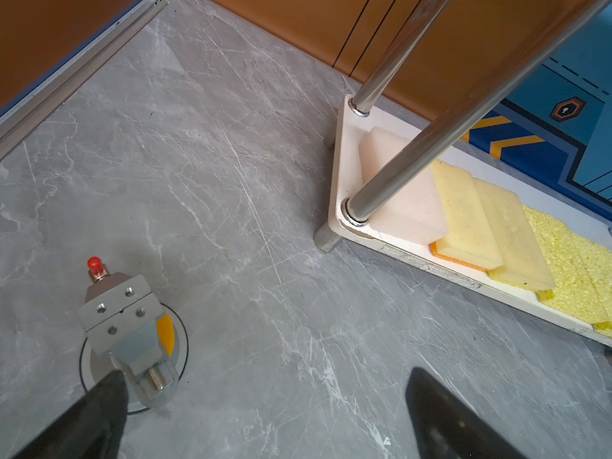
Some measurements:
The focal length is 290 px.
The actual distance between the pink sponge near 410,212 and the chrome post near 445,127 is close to 92 mm.
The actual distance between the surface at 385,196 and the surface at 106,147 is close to 273 mm.
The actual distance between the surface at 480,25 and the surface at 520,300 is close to 418 mm.
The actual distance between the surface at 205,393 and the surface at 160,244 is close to 125 mm.
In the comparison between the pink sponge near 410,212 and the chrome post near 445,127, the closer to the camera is the chrome post.
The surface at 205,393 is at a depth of 217 mm.
